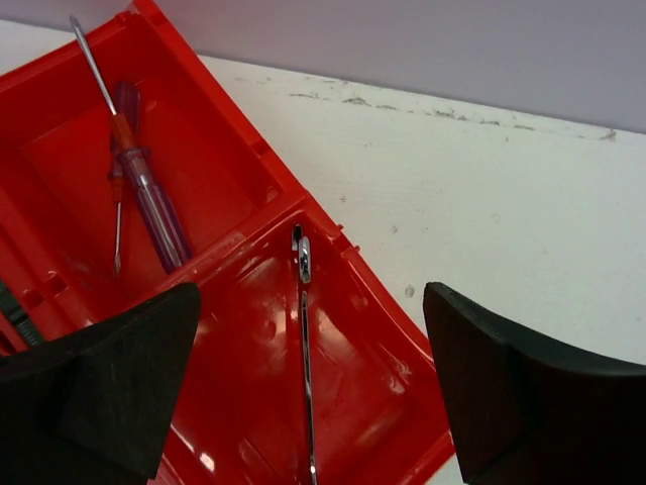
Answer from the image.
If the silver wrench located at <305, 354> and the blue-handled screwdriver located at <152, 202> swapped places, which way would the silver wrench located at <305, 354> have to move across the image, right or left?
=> left
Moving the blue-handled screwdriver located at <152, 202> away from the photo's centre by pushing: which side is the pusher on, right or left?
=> right
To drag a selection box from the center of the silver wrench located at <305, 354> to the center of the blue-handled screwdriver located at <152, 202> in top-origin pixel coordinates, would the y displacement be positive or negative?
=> negative
